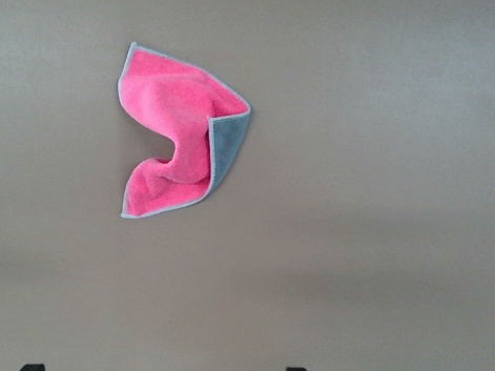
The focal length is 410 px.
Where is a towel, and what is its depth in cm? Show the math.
Pixel: (176, 99)
Opposite edges: (184, 62), (186, 205)
Size in pixels = sqrt((186 - 184)^2 + (205 - 62)^2) = 143 px
Actual size ≈ 18.6 cm
Depth = focal length * actual size / size in pixels = 410 * 18.6 / 143 = 53.3 cm
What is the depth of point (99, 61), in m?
0.520
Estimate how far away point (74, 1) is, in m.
0.501
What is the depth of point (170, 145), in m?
0.549
